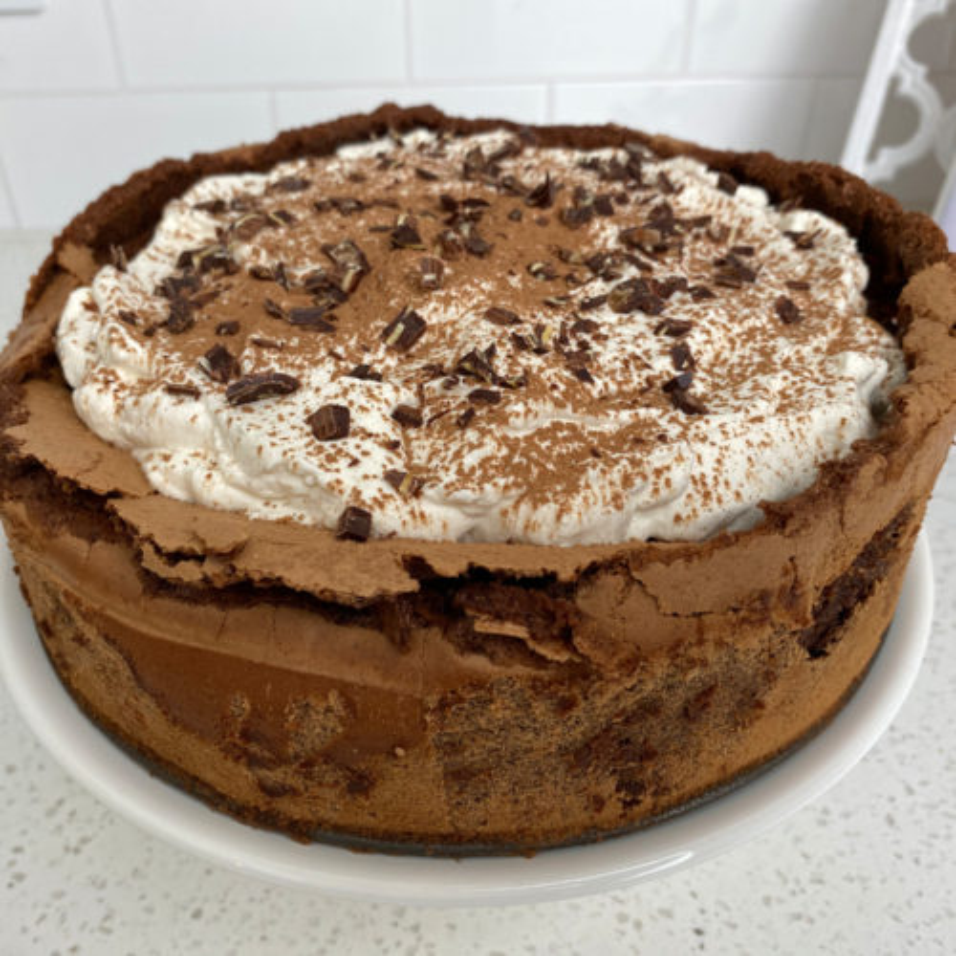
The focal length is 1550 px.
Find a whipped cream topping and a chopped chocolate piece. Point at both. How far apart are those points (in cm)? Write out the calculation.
Whipped cream topping: pixel (482, 343), depth ≈ 37.1 cm
Chopped chocolate piece: pixel (260, 387), depth ≈ 35.1 cm
Gap across the image ≈ 5.2 cm
Depth gap = 37.1 − 35.1 = 2.0 cm
Distance = √(gap across the image² + depth gap²) = √(5.2² + 2.0²) = 5.6 cm
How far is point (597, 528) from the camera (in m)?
0.328
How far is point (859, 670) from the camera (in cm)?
36.4
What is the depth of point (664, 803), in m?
0.341
